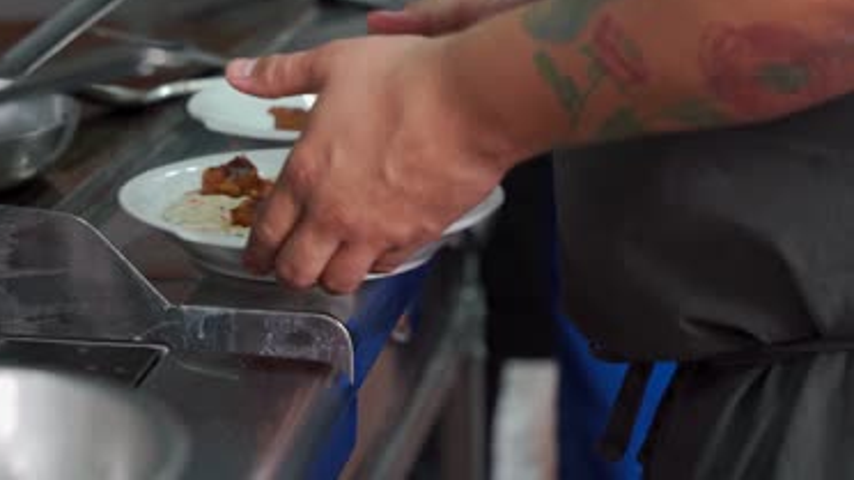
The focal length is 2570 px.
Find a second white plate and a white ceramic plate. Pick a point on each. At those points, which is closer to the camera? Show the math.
Second white plate: pixel (242, 111), depth ≈ 203.4 cm
White ceramic plate: pixel (230, 246), depth ≈ 167.2 cm
Comparison: 167.2 < 203.4
Closer to the camera: white ceramic plate
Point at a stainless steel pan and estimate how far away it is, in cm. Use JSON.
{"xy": [24, 120], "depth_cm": 194.9}
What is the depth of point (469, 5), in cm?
184.1
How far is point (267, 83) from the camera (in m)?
1.62
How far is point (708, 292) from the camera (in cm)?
166.1
